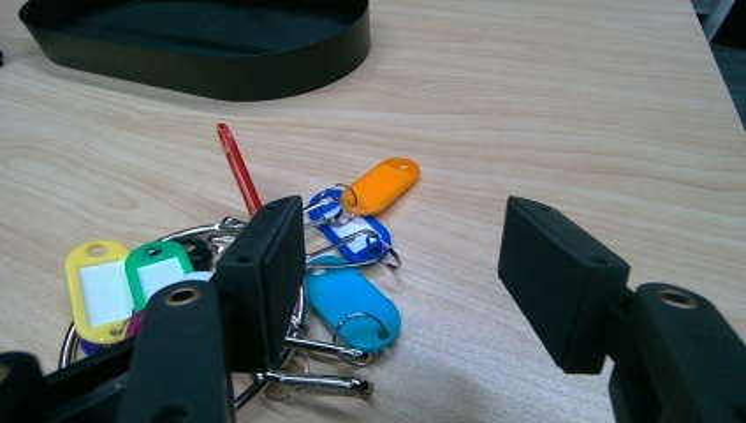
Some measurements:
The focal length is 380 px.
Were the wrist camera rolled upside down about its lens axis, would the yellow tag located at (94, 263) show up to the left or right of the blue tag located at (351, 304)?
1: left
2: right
2: right
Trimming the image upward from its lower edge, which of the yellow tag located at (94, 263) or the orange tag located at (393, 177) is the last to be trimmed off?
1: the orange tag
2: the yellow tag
1: the orange tag
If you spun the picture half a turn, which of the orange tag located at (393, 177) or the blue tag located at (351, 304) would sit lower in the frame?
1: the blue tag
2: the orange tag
2: the orange tag
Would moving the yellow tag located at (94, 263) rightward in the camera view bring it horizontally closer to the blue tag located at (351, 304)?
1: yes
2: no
1: yes
